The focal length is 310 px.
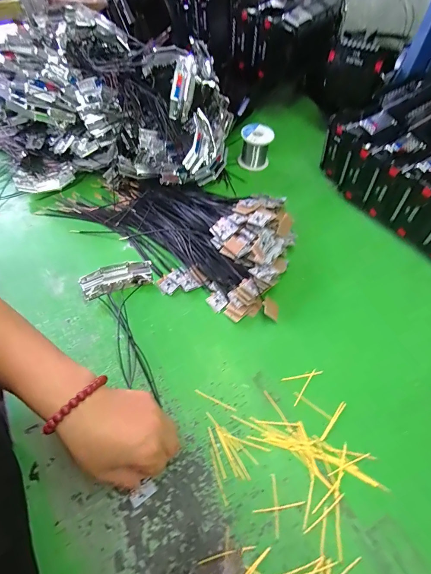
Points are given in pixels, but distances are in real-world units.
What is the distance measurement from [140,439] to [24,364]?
119 mm

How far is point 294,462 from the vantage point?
32.8 cm

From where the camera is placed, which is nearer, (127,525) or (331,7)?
(127,525)

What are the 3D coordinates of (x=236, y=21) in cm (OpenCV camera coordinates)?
(4.2, -53.2, 61.7)

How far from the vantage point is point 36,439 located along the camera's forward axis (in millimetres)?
341

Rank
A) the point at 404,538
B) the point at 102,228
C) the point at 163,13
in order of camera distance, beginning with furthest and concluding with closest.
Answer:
the point at 163,13 > the point at 102,228 > the point at 404,538

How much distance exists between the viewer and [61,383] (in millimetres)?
269

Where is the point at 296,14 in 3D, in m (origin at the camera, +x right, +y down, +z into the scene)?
(0.154, -0.517, 0.585)

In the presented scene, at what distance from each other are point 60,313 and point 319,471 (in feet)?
1.227

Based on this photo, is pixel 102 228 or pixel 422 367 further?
pixel 102 228

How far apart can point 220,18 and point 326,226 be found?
20.06 inches

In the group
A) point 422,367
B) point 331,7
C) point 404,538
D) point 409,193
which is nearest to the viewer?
point 404,538

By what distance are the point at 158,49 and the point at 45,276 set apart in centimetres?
42.1

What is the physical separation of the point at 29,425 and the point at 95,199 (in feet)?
1.258

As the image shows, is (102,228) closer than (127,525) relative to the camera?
No

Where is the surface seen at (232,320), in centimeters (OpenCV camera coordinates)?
(2.3, 4.6, 42.5)

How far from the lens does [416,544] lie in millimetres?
296

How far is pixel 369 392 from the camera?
373 millimetres

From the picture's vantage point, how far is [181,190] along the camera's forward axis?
0.531 metres

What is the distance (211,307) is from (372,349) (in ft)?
0.723

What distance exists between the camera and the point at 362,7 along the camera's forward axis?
2.928 ft

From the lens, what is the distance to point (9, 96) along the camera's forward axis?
494 mm

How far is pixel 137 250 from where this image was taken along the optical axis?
49.9 centimetres
